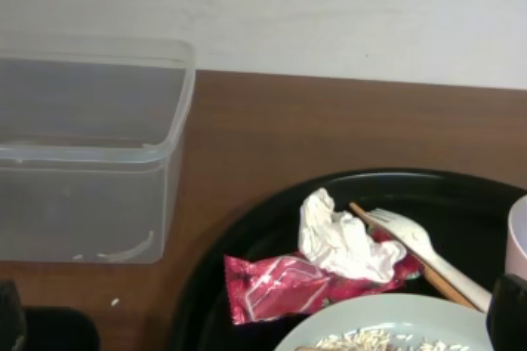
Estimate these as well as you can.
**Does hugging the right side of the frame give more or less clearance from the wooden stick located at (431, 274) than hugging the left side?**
Less.

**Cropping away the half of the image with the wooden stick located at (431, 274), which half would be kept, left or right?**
Left.

